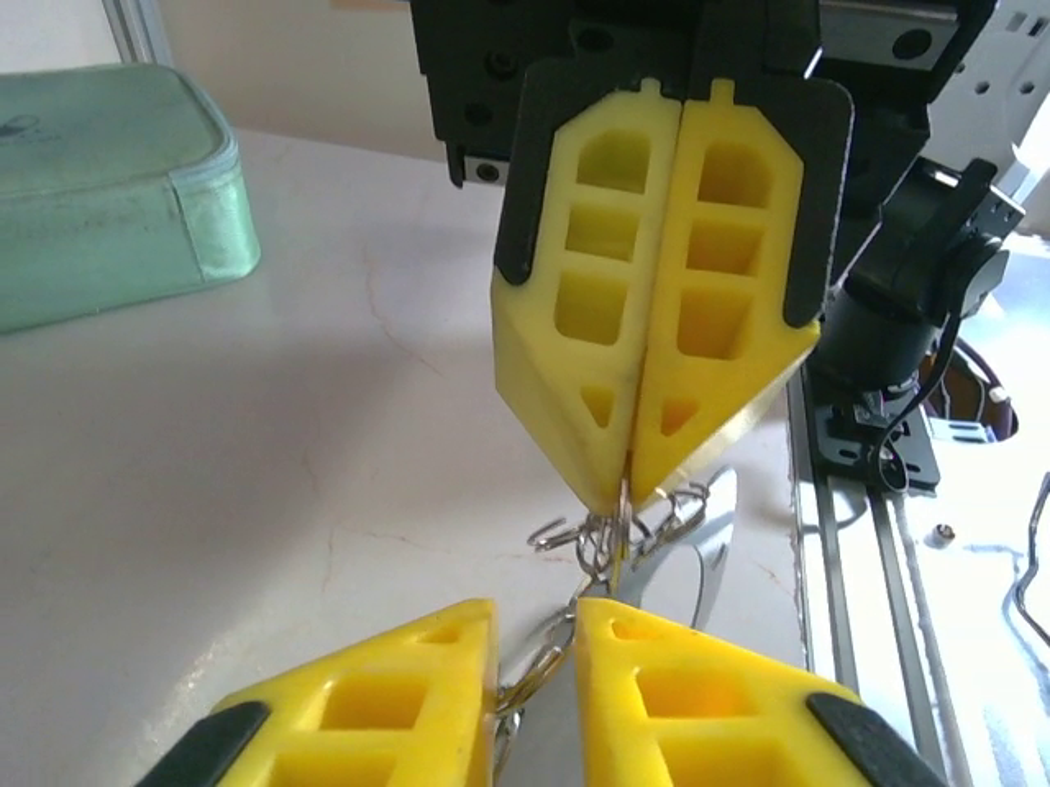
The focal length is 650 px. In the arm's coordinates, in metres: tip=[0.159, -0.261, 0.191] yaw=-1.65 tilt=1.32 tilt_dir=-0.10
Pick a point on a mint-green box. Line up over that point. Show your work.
Mint-green box: pixel (122, 184)
Going straight down, the gripper lands: below the image
Gap right in the image ~ -0.249 m
Gap up in the image ~ 0.338 m
Image right, in the arm's axes = (cos(yaw), sin(yaw)) = (cos(-1.65), sin(-1.65)) = (-0.079, -0.997)
Image up, in the arm's axes = (-sin(yaw), cos(yaw)) = (0.997, -0.079)
Move = gap right * image right + gap up * image up = -0.249 * (-0.079, -0.997) + 0.338 * (0.997, -0.079) = (0.357, 0.222) m
Goal = tip + move = (0.159, -0.261) + (0.357, 0.222) = (0.516, -0.039) m
Length of the move = sqrt(0.357**2 + 0.222**2) = 0.420 m
Lined up already (within 0.02 m)? 0.420 >= 0.02, so no
